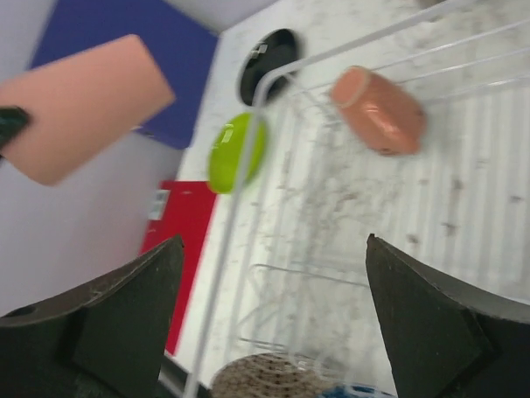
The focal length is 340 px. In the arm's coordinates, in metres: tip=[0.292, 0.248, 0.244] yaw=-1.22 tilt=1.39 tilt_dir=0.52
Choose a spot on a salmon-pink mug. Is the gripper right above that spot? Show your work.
Salmon-pink mug: at (383, 115)
Going straight down, the gripper lands at: (454, 305)
Error right in the picture ≈ 0.003 m
Error up in the picture ≈ 0.157 m
Picture right, in the arm's axes = (cos(yaw), sin(yaw)) = (cos(-1.22), sin(-1.22)) = (0.344, -0.939)
Picture up, in the arm's axes = (-sin(yaw), cos(yaw)) = (0.939, 0.344)
Move = error right × picture right + error up × picture up = 0.003 × (0.344, -0.939) + 0.157 × (0.939, 0.344) = (0.148, 0.051) m
Goal = tip + move = (0.292, 0.248) + (0.148, 0.051) = (0.440, 0.299) m
Distance to move = √(0.148² + 0.051²) = 0.157 m
Lined up (within 0.02 m)? 0.157 ≥ 0.02, so no
